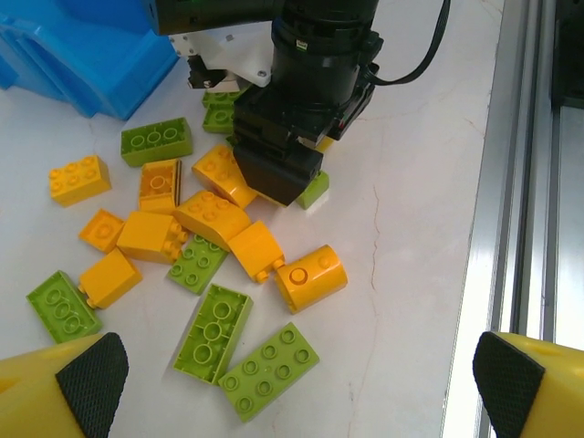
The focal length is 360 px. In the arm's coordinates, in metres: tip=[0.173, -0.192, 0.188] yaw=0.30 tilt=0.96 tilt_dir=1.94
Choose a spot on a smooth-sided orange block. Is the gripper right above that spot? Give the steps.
Smooth-sided orange block: pixel (307, 280)
Where the gripper would land: (325, 393)
Offset right in the picture ≈ -0.008 m
Offset up in the picture ≈ 0.070 m
Picture right, in the arm's axes = (cos(yaw), sin(yaw)) = (cos(0.30), sin(0.30)) = (0.955, 0.296)
Picture up, in the arm's axes = (-sin(yaw), cos(yaw)) = (-0.296, 0.955)
Move = offset right × picture right + offset up × picture up = -0.008 × (0.955, 0.296) + 0.070 × (-0.296, 0.955) = (-0.028, 0.064) m
Target = tip + move = (0.173, -0.192) + (-0.028, 0.064) = (0.145, -0.128) m
Length of the move = √((-0.028)² + 0.064²) = 0.070 m
Lined up (within 0.02 m)? 0.070 ≥ 0.02, so no
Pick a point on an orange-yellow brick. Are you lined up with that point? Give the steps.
Orange-yellow brick: pixel (207, 214)
Where the gripper would land: (325, 393)
Offset right in the picture ≈ -0.084 m
Offset up in the picture ≈ 0.127 m
Picture right, in the arm's axes = (cos(yaw), sin(yaw)) = (cos(0.30), sin(0.30)) = (0.955, 0.296)
Picture up, in the arm's axes = (-sin(yaw), cos(yaw)) = (-0.296, 0.955)
Move = offset right × picture right + offset up × picture up = -0.084 × (0.955, 0.296) + 0.127 × (-0.296, 0.955) = (-0.118, 0.096) m
Target = tip + move = (0.173, -0.192) + (-0.118, 0.096) = (0.055, -0.096) m
Length of the move = √((-0.118)² + 0.096²) = 0.152 m
Lined up (within 0.02 m)? 0.152 ≥ 0.02, so no
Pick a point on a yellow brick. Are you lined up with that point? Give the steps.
Yellow brick: pixel (82, 180)
Where the gripper would land: (325, 393)
Offset right in the picture ≈ -0.214 m
Offset up in the picture ≈ 0.179 m
Picture right, in the arm's axes = (cos(yaw), sin(yaw)) = (cos(0.30), sin(0.30)) = (0.955, 0.296)
Picture up, in the arm's axes = (-sin(yaw), cos(yaw)) = (-0.296, 0.955)
Move = offset right × picture right + offset up × picture up = -0.214 × (0.955, 0.296) + 0.179 × (-0.296, 0.955) = (-0.257, 0.108) m
Target = tip + move = (0.173, -0.192) + (-0.257, 0.108) = (-0.084, -0.084) m
Length of the move = √((-0.257)² + 0.108²) = 0.279 m
Lined up (within 0.02 m)? 0.279 ≥ 0.02, so no
